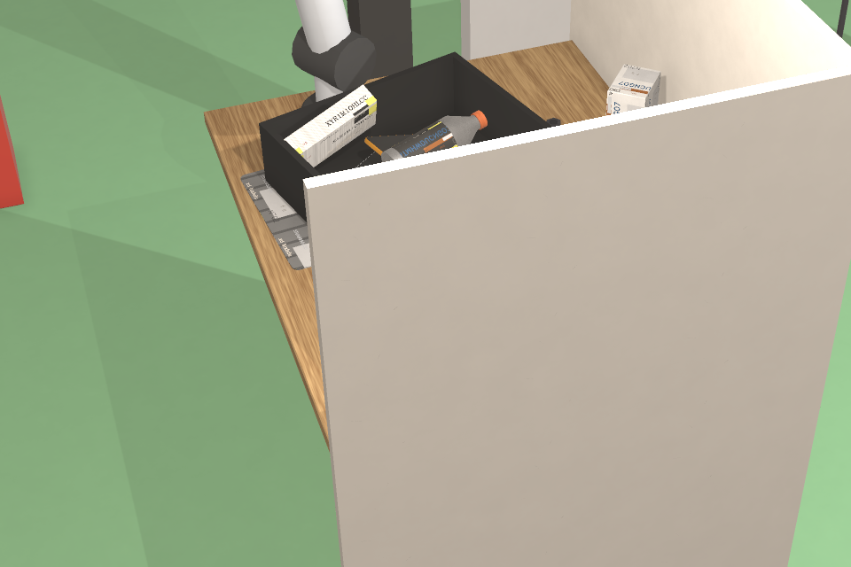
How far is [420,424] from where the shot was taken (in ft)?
6.613

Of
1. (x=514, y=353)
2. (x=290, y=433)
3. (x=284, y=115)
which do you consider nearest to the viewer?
(x=514, y=353)

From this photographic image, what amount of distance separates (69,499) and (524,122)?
1389mm

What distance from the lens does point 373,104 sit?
8.162 ft

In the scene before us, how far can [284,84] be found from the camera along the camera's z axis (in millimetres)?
4468

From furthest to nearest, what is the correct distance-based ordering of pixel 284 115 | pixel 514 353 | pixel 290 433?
1. pixel 290 433
2. pixel 284 115
3. pixel 514 353

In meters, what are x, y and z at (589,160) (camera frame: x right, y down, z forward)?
(0.204, -0.152, 1.818)

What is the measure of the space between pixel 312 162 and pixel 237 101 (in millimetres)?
1962

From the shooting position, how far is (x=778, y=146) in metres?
1.904

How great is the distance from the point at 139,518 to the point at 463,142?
1.252 meters

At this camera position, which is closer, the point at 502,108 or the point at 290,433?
the point at 502,108

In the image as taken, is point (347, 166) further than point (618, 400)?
Yes

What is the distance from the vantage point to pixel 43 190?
4.080 m

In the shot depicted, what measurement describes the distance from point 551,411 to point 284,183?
0.683 meters

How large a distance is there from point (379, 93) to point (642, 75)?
461 mm

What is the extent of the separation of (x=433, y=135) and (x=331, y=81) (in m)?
0.284

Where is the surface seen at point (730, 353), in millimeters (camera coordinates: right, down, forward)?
(442, 101, 2127)

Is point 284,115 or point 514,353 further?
point 284,115

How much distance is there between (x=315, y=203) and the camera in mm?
1726

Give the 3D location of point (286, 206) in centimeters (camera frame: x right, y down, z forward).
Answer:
(-23.7, -13.1, 250.5)

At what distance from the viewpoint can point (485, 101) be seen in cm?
259.6

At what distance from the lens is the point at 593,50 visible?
2806 millimetres

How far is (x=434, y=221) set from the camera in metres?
1.800
